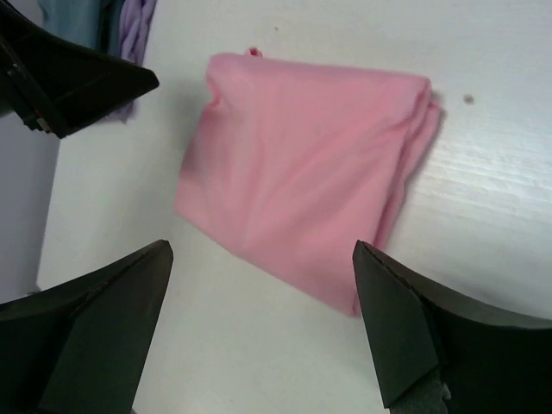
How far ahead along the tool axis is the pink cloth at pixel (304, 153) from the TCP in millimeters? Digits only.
140
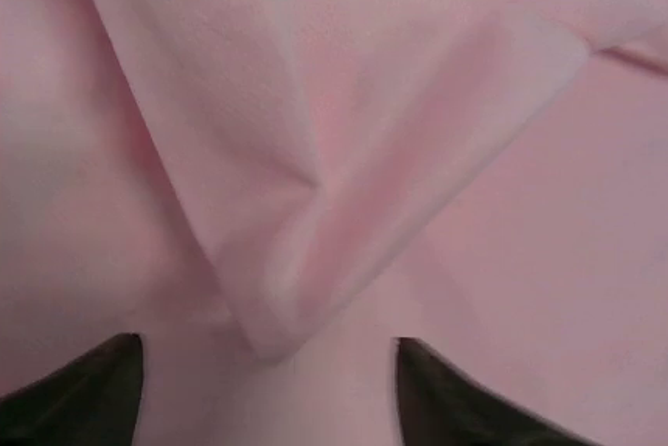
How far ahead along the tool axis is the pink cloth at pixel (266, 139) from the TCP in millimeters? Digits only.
49
